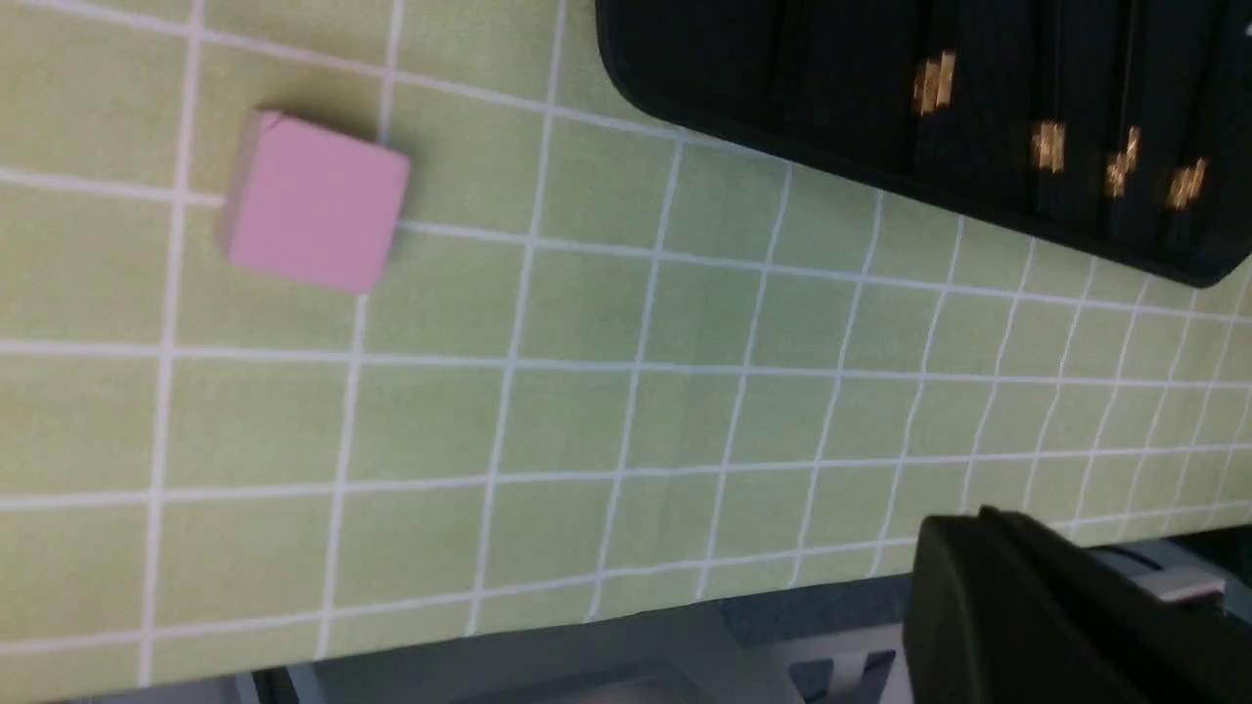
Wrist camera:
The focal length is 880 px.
**Which is closer to the camera if you compare the pink cube and the green tablecloth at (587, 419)?
(A) the green tablecloth (B) the pink cube**
(B) the pink cube

**how wide the pink cube is?
(A) 4 cm (B) 3 cm (C) 6 cm**
(A) 4 cm

